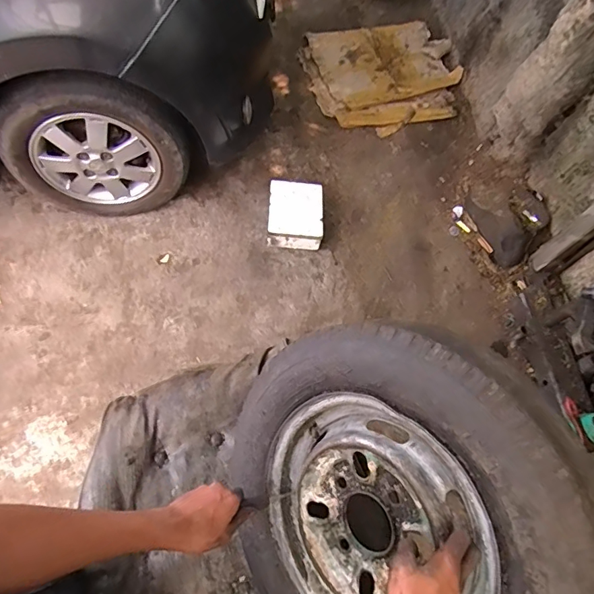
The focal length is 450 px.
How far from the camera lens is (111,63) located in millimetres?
1162

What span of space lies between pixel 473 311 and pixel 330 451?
119.0 cm

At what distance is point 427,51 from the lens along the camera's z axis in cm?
212.8

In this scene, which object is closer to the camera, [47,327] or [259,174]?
[47,327]

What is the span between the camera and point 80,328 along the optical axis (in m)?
1.449

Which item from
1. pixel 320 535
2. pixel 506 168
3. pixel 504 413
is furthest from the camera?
pixel 506 168

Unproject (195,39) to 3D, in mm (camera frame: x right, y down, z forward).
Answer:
(-274, -697, 1219)

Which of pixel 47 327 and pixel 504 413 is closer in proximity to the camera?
pixel 504 413

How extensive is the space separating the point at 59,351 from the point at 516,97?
1789 millimetres

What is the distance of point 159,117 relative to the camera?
1.301m

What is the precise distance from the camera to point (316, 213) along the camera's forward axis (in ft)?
5.117

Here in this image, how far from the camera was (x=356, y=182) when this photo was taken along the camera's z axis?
182.9cm

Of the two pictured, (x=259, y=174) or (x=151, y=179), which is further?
(x=259, y=174)

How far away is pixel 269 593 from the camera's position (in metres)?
0.642

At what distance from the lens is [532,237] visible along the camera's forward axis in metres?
1.623

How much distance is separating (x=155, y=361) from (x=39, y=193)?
2.509 feet

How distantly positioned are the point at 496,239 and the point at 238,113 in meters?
1.026

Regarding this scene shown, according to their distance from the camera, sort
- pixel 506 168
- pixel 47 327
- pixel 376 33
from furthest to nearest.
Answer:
1. pixel 376 33
2. pixel 506 168
3. pixel 47 327

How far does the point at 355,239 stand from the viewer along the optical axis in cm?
168.0

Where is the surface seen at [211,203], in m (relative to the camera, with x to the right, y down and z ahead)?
(-0.319, -0.349, 1.685)

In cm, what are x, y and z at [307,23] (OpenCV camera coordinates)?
(5.0, -132.0, 217.7)

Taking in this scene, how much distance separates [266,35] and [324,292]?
2.804 feet

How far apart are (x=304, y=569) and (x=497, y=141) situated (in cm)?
176.0
